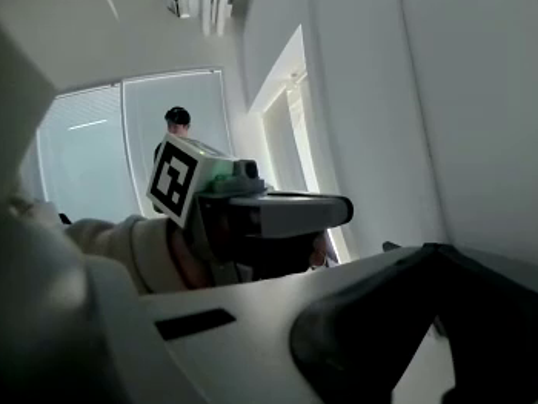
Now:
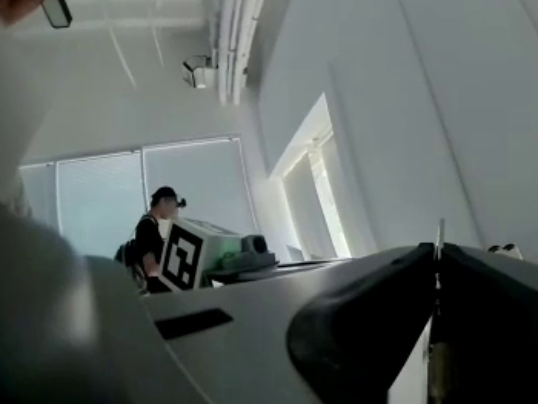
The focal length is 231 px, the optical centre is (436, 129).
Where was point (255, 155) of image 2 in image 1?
[236, 89]
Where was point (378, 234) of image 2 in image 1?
[343, 181]
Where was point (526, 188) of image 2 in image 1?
[492, 152]
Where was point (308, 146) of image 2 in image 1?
[286, 82]
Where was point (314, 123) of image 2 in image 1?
[292, 58]
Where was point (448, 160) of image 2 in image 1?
[415, 110]
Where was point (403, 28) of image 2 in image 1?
out of view
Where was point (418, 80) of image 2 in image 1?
[396, 19]
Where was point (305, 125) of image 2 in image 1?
[282, 59]
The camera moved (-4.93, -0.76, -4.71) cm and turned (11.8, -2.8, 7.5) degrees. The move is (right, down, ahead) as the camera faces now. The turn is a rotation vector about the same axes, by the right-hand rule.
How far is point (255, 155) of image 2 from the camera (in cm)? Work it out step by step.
Match in image 1: (236, 89)
Lens distortion: too large to triangulate
Depth ≈ 246.8 cm
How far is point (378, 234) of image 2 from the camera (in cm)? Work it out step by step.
Match in image 1: (343, 181)
Lens distortion: too large to triangulate
Depth ≈ 83.7 cm
